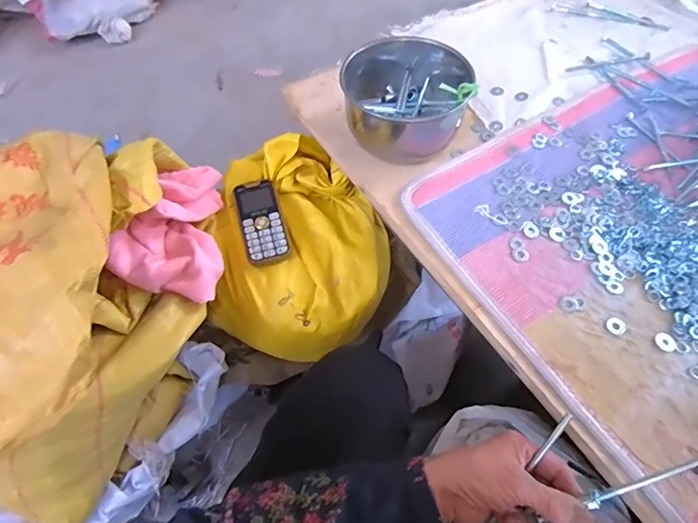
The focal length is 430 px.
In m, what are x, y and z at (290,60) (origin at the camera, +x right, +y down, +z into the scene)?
(-0.204, -0.701, 1.503)

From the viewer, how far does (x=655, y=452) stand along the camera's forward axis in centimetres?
36.7

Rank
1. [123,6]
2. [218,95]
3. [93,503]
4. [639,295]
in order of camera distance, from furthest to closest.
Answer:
[123,6], [218,95], [93,503], [639,295]

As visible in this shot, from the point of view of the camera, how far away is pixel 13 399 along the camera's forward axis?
334mm

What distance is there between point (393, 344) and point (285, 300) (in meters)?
0.24

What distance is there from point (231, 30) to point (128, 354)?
1.39m

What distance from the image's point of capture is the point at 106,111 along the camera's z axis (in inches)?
54.24

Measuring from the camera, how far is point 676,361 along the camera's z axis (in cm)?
41.4

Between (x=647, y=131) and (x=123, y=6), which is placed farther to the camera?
(x=123, y=6)

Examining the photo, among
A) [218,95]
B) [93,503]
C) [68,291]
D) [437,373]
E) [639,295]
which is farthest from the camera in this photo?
[218,95]

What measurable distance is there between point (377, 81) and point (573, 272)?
366mm

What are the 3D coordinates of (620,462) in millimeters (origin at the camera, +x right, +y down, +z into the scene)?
(238, 176, 370)

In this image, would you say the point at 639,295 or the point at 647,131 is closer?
the point at 639,295

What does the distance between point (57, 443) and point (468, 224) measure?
502 millimetres

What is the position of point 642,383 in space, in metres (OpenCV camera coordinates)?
(0.283, 0.118, 0.405)

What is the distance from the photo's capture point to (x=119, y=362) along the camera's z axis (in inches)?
18.24

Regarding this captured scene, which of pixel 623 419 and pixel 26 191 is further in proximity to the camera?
pixel 26 191

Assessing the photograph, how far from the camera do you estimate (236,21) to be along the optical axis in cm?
152.6

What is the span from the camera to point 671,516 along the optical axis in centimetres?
35.4

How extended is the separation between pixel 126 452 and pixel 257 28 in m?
1.46

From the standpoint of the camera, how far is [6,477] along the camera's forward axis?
45.4 cm

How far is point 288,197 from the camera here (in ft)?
2.01

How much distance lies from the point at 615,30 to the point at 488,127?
13.73 inches
